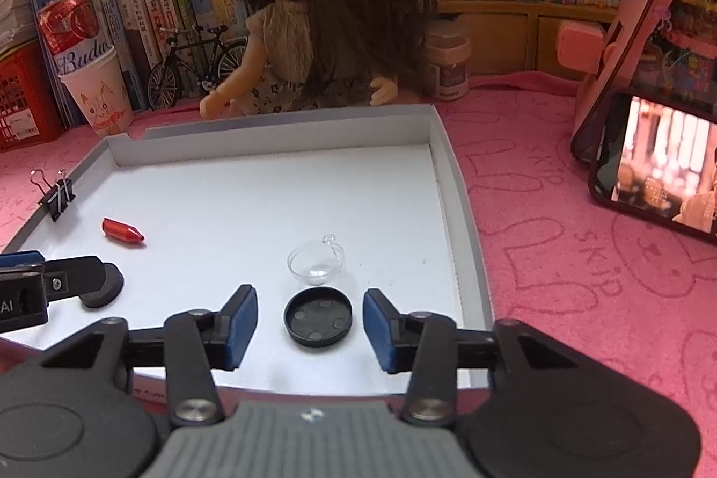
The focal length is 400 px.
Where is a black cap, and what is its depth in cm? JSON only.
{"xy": [317, 316], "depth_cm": 19.2}
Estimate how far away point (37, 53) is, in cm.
44.0
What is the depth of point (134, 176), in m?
0.341
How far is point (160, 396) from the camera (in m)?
0.148
